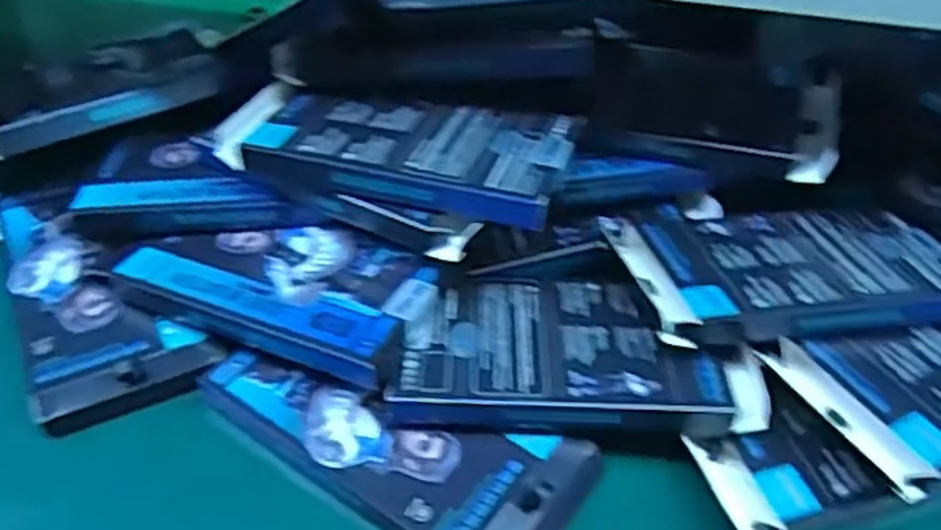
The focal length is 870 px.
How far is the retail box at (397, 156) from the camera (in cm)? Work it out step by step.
Opposite edges: (220, 125), (560, 179)
Actual size ~ 18.1 cm
Size in the image = sqrt((560 - 220)**2 + (179 - 125)**2) = 344 px
Distance from the camera = focal length * actual size / size in the image = 870 * 18.1 / 344 = 45.8 cm
